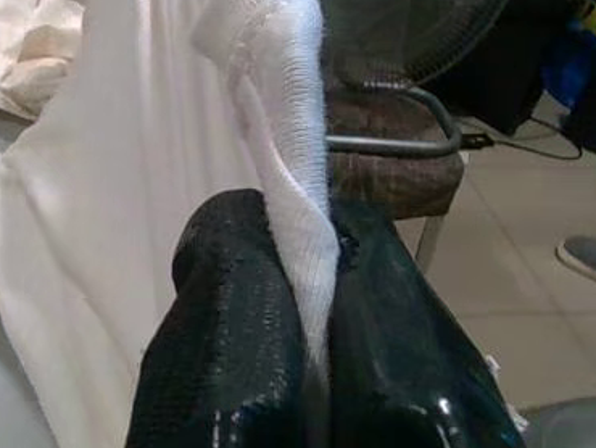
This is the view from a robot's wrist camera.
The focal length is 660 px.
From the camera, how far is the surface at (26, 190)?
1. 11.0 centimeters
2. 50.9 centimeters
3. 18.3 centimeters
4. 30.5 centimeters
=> 4
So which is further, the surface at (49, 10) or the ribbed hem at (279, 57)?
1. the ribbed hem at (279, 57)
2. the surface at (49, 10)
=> 2
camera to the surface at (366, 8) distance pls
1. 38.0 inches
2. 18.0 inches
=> 1
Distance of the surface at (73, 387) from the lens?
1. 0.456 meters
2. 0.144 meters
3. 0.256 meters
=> 3
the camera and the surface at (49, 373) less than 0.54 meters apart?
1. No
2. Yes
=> 2
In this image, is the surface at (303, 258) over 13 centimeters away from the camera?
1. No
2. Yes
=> 1
